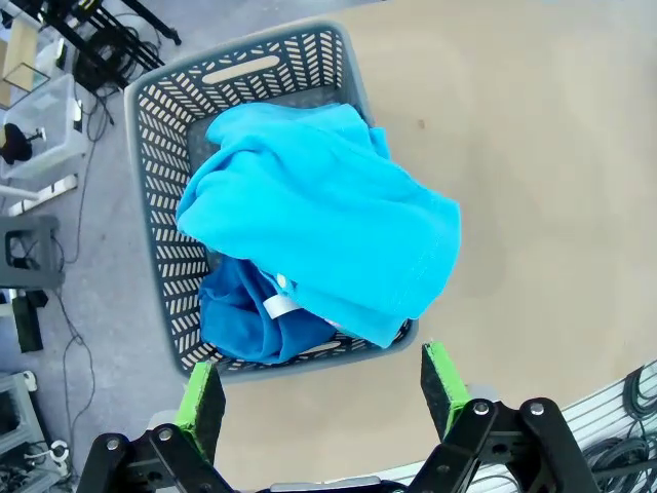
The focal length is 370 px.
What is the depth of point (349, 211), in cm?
25.6
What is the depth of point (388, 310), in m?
0.252
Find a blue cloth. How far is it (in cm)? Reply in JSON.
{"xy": [302, 194], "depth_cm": 25.8}
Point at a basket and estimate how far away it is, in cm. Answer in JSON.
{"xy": [300, 66], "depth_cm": 36.7}
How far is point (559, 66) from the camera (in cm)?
40.2
